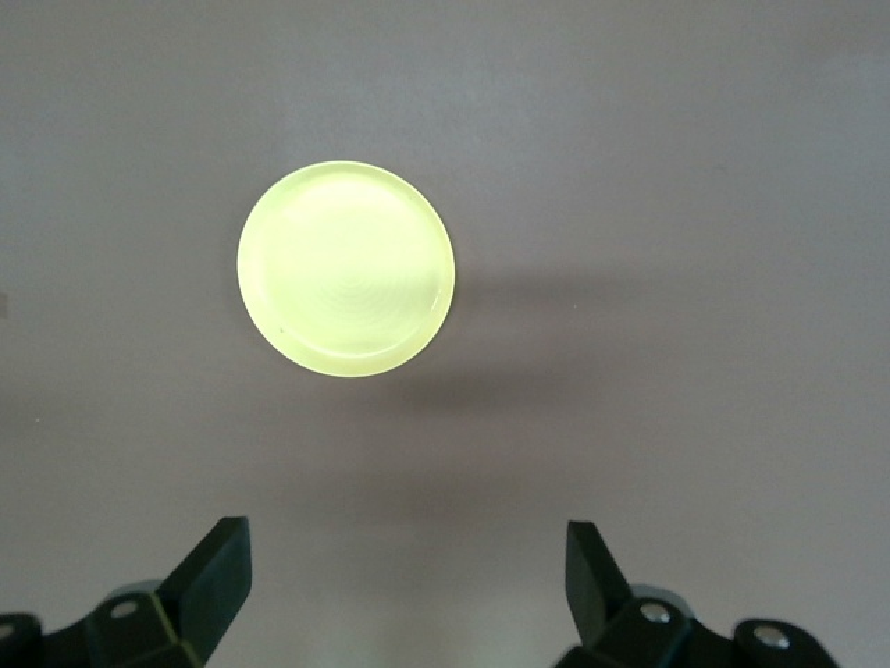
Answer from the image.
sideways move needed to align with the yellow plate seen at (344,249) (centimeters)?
7.8 to the left

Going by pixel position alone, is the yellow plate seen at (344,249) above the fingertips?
yes

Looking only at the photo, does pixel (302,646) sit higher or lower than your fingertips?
lower

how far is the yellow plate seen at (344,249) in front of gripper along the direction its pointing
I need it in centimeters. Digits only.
32.3

